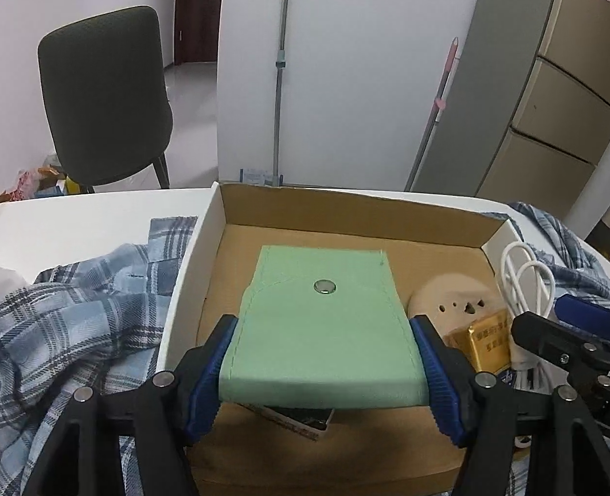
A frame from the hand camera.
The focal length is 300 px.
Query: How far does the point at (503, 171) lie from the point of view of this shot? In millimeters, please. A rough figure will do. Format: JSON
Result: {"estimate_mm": 788}
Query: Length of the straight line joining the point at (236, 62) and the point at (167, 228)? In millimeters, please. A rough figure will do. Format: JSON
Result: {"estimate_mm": 1047}
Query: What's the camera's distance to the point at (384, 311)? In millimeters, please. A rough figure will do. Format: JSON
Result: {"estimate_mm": 119}
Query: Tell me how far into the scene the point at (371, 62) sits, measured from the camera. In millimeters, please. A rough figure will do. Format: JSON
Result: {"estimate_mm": 988}
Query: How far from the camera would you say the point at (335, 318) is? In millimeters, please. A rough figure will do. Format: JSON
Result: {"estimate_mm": 114}
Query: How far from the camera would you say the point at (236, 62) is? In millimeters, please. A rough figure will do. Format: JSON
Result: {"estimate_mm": 980}
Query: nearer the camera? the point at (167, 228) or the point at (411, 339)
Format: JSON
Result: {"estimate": "point at (411, 339)"}
